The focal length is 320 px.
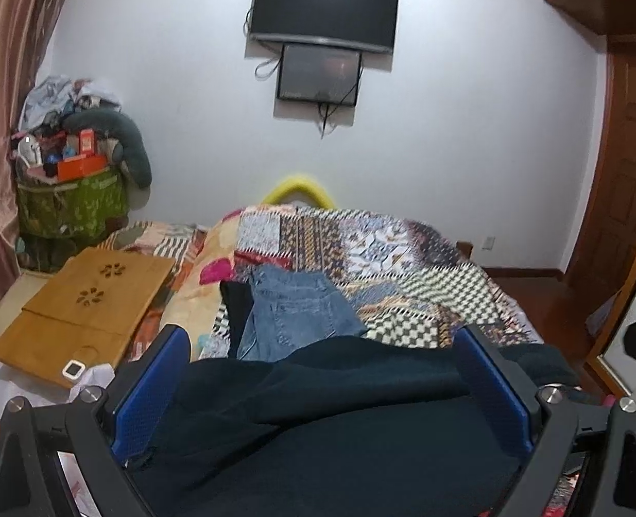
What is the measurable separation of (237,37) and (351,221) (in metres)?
1.185

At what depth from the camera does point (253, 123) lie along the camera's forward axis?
1535 millimetres

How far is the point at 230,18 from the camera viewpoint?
1261 mm

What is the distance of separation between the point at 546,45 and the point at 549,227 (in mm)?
1343

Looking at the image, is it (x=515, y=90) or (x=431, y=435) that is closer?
(x=431, y=435)

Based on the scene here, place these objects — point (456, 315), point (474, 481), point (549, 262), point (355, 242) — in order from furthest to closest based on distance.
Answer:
point (549, 262), point (355, 242), point (456, 315), point (474, 481)

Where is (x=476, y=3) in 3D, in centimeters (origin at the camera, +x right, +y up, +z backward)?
(94.1, 148.4, -123.2)

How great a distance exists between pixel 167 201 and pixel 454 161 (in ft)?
5.572

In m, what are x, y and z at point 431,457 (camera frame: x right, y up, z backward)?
(0.121, -0.217, -0.279)

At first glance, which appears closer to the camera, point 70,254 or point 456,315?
point 456,315

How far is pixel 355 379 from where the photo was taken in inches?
15.44

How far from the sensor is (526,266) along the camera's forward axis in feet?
6.787

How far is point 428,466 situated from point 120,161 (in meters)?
1.776

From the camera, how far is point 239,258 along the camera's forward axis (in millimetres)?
816

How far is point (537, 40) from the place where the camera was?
1315 mm

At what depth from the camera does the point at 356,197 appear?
1751mm

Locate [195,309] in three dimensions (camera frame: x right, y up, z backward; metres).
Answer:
(-0.264, -0.113, -0.644)

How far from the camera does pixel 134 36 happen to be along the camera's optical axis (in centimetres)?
122.9

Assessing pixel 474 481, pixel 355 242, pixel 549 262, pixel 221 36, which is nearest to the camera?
pixel 474 481

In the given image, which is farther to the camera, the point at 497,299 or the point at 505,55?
the point at 505,55

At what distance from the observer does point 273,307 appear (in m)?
0.644

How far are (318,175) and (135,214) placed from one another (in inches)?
44.72

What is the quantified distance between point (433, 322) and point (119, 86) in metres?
1.907
